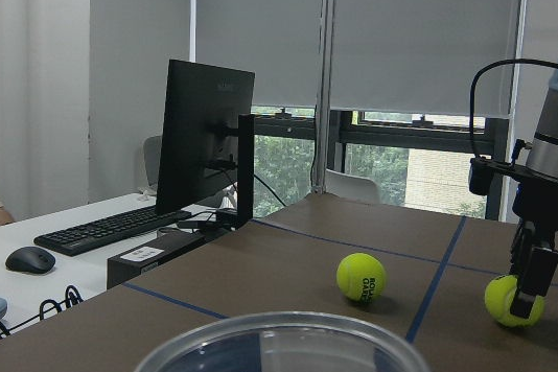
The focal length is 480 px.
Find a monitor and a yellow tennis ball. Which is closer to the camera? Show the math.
Monitor: at (208, 121), depth ≈ 113.1 cm
Yellow tennis ball: at (361, 273), depth ≈ 68.0 cm
Comparison: 68.0 < 113.1
Closer: yellow tennis ball
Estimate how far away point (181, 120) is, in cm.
100.5
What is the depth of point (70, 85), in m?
2.272
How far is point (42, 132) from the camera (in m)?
2.373
